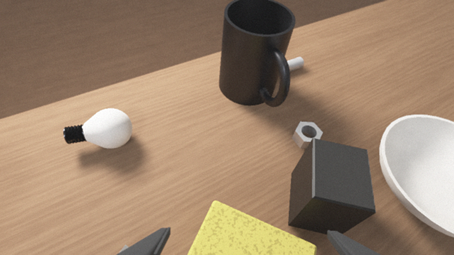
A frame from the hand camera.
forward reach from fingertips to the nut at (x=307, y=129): 14.0 cm
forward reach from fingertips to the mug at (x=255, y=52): 10.5 cm
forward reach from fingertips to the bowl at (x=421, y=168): 12.4 cm
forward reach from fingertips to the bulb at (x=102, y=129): 8.1 cm
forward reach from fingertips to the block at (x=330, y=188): 3.1 cm
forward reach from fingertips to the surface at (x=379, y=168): 12.3 cm
